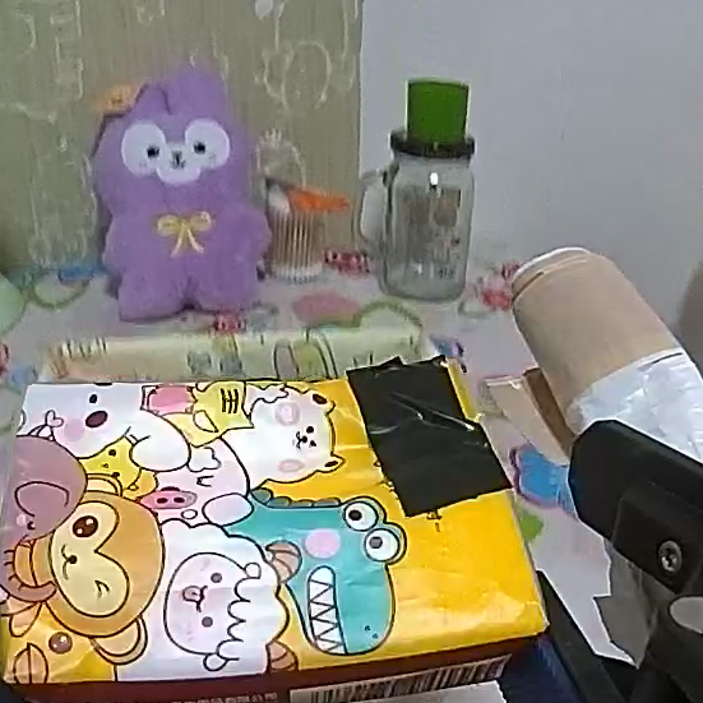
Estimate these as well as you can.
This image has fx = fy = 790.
**the purple plush broader than 2 inches
A. Yes B. No**
A

**How far is the purple plush @ (175, 165) from the green lid @ (436, 107)?
A. 13.1 inches B. 8.6 inches**
B

